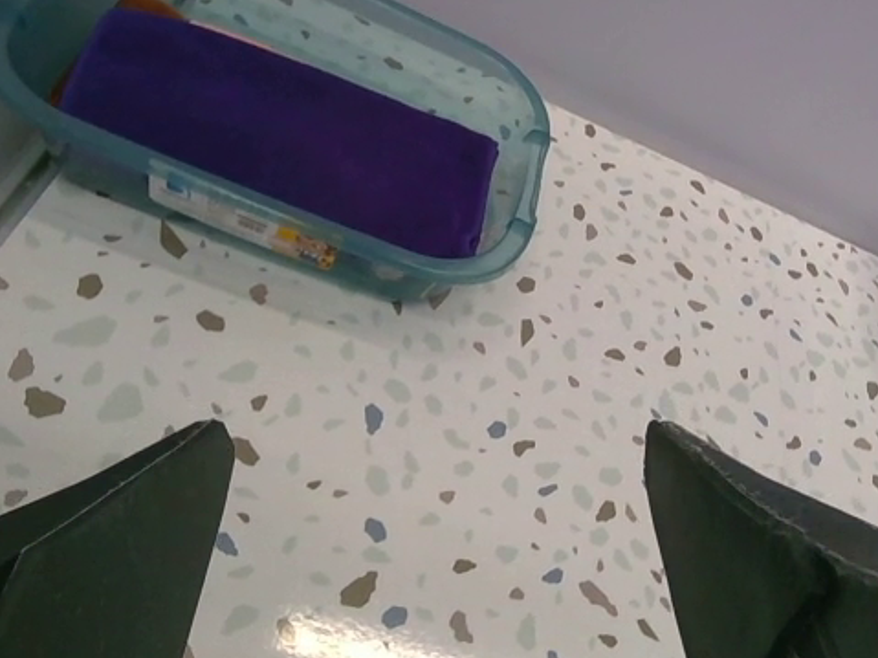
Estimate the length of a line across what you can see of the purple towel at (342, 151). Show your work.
Actual span ≈ 29.0 cm
Endpoints: (85, 50), (484, 208)
Apparent span = sqrt((484 - 85)^2 + (208 - 50)^2) = 429 px
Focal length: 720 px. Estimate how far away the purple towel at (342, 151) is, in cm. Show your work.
Distance = focal length * actual span / apparent span = 720 * 29.0 / 429 = 48.7 cm
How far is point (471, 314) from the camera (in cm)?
54.8
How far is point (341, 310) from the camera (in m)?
0.51
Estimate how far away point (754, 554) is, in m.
0.09
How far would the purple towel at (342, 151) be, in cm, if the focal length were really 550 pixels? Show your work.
Distance = focal length * actual span / apparent span = 550 * 29.0 / 429 = 37.2 cm
